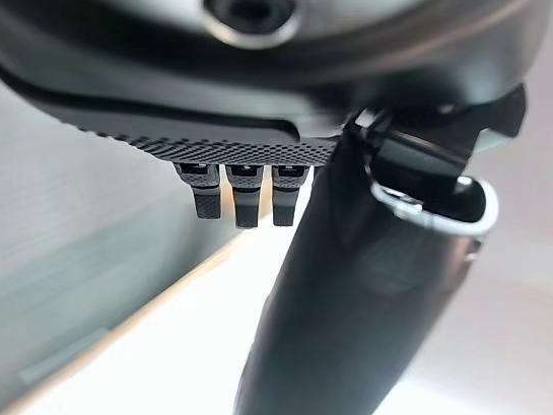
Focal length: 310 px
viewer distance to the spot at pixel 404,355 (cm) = 7.1
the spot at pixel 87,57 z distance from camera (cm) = 5.2
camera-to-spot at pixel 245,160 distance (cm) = 9.2
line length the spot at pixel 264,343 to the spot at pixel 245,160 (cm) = 5.2
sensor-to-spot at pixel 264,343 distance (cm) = 8.3
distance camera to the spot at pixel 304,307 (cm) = 7.3
